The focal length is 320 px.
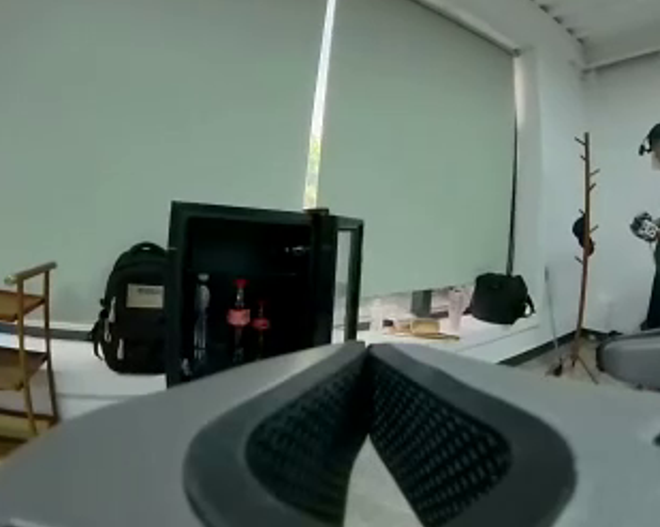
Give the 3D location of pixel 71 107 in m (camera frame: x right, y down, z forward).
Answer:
(-1.126, -0.594, 1.087)

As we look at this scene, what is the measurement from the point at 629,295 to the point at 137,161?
3.855 metres

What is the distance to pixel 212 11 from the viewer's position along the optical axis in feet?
4.045

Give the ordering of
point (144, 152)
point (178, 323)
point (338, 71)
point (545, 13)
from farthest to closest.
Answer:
point (545, 13) > point (338, 71) > point (144, 152) > point (178, 323)

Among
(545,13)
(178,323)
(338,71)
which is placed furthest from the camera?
(545,13)

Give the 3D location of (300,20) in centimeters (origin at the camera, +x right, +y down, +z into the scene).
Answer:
(-19.3, -128.9, 141.7)

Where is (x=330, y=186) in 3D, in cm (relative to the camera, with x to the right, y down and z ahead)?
(-0.4, -39.9, 164.9)

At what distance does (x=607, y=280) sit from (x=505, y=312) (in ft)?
5.044

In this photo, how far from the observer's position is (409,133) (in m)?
1.812

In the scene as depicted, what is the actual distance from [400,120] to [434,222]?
0.695 meters

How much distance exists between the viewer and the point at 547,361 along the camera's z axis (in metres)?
2.256

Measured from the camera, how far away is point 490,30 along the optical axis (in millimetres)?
1932

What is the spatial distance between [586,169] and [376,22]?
1764 mm

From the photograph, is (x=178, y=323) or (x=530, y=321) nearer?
(x=178, y=323)

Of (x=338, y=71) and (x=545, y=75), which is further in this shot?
(x=545, y=75)

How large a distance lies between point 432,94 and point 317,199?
3.589ft

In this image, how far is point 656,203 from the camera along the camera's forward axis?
204.0 cm

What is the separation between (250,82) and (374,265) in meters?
1.186

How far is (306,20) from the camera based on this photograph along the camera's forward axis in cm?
143.0

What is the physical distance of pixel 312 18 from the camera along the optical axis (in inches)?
56.74

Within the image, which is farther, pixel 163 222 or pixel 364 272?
pixel 364 272

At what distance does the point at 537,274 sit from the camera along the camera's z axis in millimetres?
2268

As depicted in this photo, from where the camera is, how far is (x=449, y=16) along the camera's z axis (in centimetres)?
181.7
